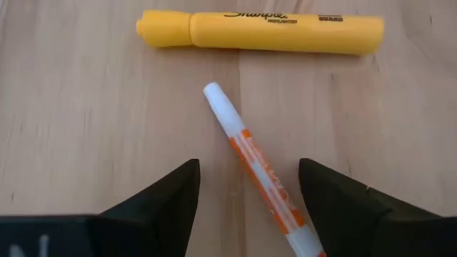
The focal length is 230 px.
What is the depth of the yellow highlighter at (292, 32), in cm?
10.8
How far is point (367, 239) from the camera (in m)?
0.063
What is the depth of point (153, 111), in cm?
11.8
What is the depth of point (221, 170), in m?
0.110
